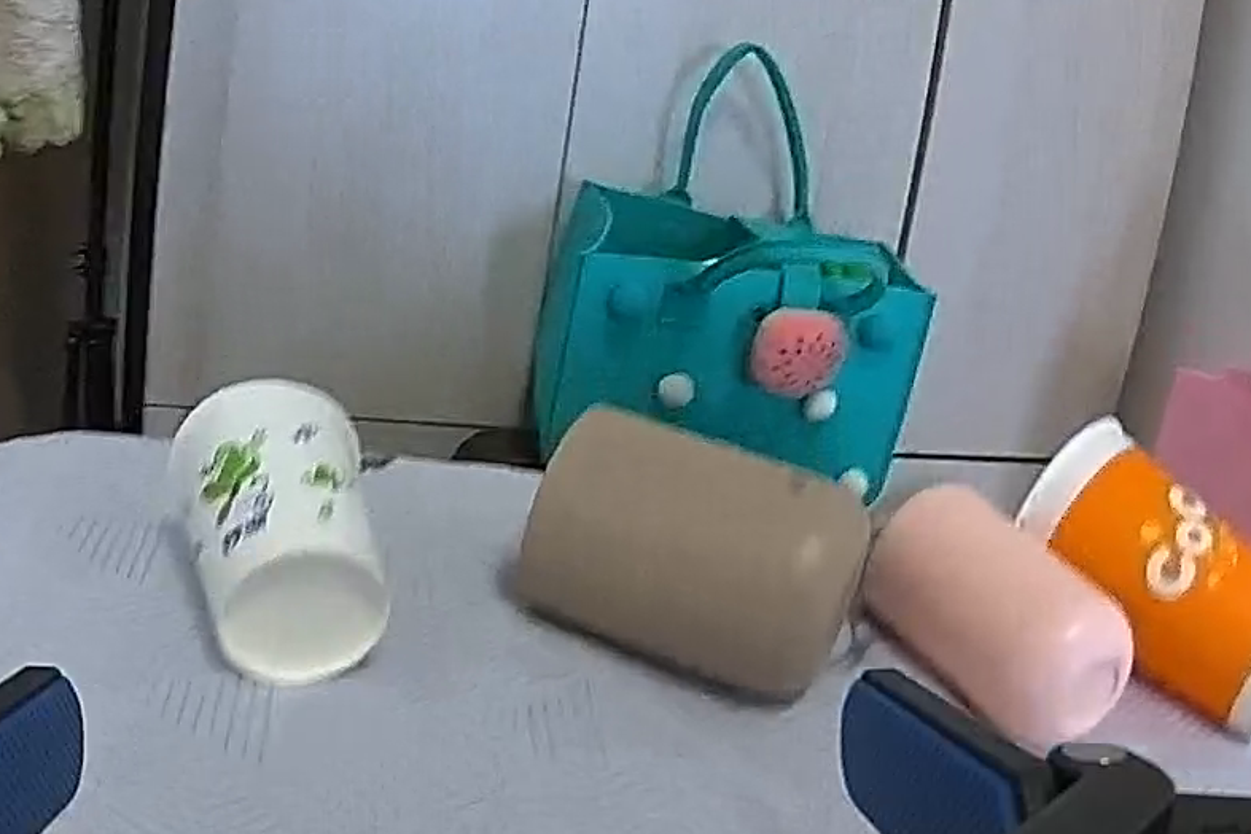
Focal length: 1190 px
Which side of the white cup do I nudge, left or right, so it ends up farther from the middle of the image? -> right
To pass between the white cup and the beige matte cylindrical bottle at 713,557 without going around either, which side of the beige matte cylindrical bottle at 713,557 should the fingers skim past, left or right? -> left
